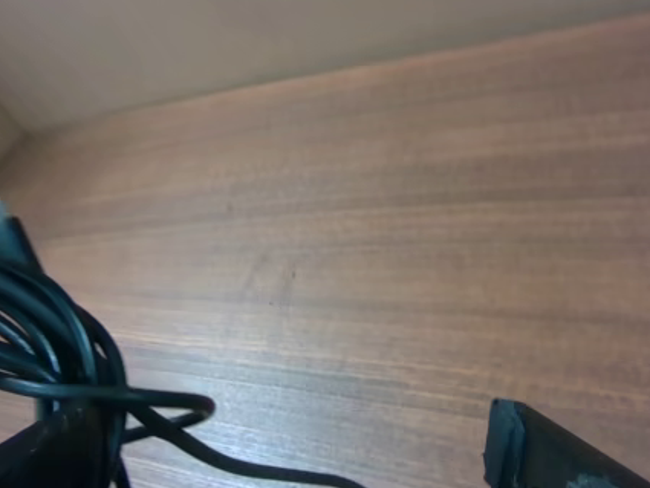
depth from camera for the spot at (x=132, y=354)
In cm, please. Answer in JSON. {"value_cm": 40.6}
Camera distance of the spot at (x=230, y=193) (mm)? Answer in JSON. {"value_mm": 507}
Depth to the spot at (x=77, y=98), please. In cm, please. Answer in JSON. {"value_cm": 76.0}
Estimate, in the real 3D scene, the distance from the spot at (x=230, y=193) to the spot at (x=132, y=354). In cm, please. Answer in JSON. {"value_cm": 18.7}
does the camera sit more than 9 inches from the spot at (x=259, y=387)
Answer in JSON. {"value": true}
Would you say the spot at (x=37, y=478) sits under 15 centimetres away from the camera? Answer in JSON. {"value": true}
